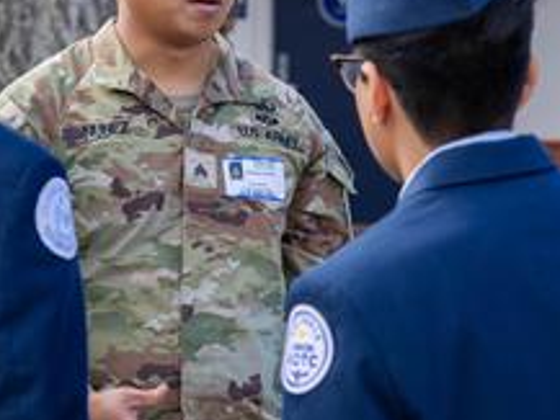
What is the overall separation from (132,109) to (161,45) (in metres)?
0.16

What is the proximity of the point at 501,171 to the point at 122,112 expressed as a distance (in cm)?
234

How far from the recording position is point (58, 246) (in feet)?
14.3

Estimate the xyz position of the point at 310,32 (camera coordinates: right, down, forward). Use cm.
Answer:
(21, -120, 2497)

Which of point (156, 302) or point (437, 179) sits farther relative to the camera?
point (156, 302)

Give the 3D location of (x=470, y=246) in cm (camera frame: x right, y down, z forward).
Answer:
(21, 4, 402)

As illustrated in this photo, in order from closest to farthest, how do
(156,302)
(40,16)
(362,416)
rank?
(362,416), (156,302), (40,16)

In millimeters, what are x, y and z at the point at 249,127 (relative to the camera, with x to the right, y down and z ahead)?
(-55, -146, 6516)

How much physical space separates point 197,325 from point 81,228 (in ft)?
0.86

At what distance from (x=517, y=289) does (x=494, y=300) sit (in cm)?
4

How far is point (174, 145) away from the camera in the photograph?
21.0ft

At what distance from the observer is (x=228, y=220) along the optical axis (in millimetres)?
6429

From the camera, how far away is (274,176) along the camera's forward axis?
652 centimetres

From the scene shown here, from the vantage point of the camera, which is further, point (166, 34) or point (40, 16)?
point (40, 16)

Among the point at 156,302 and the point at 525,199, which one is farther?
the point at 156,302

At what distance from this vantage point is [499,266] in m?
4.02

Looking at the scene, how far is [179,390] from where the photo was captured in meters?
6.31

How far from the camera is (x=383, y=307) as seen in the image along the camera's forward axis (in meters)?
3.92

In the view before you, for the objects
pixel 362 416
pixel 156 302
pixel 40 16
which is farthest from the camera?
pixel 40 16

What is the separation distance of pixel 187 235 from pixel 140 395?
682mm

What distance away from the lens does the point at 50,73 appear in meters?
6.49

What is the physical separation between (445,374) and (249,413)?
2435 mm

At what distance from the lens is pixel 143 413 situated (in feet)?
20.6
